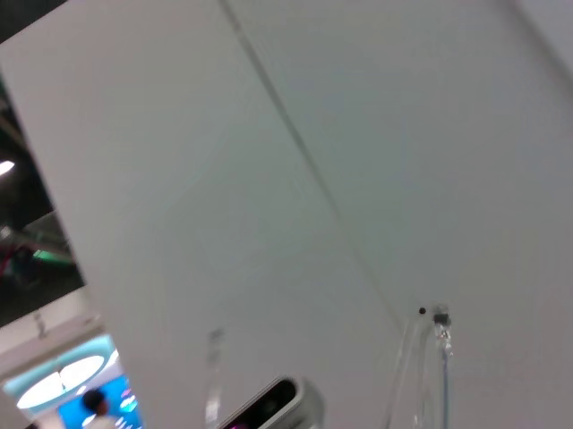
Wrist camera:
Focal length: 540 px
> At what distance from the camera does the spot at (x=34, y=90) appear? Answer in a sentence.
The camera sees the spot at (x=34, y=90) at a depth of 89.1 centimetres.
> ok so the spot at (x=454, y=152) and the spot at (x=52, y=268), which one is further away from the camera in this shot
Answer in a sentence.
Of the spot at (x=454, y=152) and the spot at (x=52, y=268), the one farther from the camera is the spot at (x=52, y=268).
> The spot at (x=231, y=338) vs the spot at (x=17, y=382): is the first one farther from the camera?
No.
